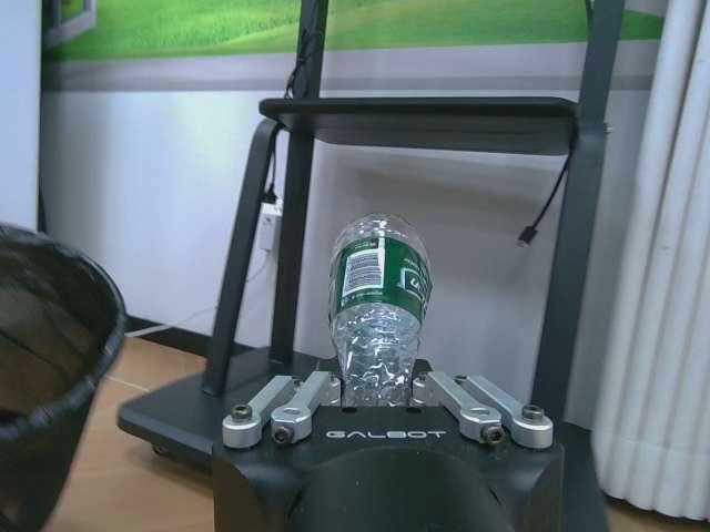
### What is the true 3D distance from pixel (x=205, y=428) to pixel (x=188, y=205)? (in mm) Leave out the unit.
683

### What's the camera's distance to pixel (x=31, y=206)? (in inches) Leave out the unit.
41.1

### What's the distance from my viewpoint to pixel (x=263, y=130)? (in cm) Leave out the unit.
77.0

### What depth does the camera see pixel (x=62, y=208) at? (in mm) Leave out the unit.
1328

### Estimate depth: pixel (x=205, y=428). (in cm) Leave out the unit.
63.8

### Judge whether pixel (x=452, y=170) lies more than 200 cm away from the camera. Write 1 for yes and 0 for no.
0

